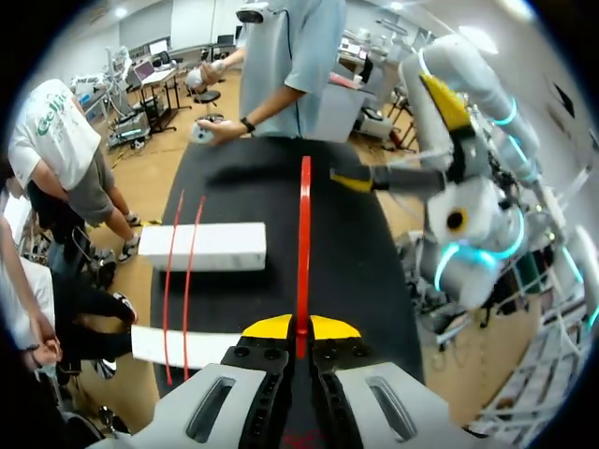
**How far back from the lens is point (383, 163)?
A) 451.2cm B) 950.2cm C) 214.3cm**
C) 214.3cm

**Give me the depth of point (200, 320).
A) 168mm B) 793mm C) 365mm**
C) 365mm

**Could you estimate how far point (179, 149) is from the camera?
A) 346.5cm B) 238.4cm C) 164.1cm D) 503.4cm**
C) 164.1cm

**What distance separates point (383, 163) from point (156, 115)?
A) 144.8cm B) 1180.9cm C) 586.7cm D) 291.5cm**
D) 291.5cm

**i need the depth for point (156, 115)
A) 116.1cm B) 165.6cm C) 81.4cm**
B) 165.6cm

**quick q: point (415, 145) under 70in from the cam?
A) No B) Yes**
A) No

